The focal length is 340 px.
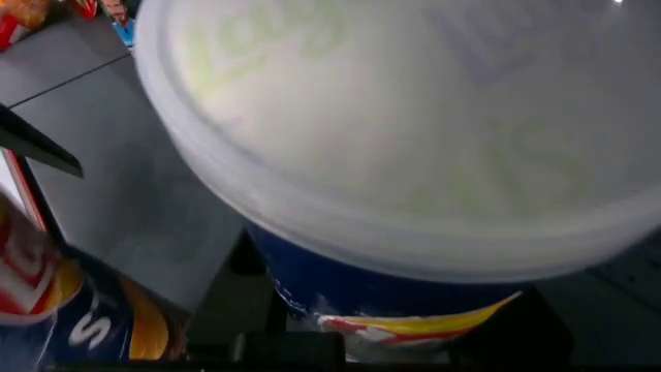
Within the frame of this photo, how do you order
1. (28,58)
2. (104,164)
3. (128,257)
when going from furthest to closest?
(28,58), (104,164), (128,257)

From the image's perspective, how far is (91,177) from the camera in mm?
341

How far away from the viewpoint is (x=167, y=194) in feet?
1.049

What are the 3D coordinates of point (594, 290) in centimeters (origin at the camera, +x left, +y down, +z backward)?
(-18.8, 7.4, -23.9)

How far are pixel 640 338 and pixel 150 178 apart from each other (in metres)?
0.411

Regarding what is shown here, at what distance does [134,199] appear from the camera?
319 mm

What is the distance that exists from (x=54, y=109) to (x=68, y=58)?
5.13 inches

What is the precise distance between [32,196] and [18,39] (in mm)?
386

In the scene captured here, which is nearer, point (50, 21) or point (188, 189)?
point (188, 189)

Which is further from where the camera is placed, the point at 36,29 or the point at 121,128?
the point at 36,29

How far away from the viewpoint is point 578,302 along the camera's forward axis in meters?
0.234

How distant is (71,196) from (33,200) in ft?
0.120

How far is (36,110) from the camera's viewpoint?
1.376 feet

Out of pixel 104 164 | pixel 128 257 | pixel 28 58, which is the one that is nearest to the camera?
pixel 128 257

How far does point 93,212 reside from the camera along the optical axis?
31.3cm

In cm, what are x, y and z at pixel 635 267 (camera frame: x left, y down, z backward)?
(-20.3, 5.4, -22.4)

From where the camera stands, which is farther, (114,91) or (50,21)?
(50,21)

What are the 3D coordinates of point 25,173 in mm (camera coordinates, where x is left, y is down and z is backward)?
(316, -14, -350)

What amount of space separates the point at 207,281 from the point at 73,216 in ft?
0.511

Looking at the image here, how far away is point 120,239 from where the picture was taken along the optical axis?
29.2cm

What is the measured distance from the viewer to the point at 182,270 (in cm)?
27.0

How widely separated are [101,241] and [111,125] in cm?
16.5

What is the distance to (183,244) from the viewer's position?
28.5 centimetres
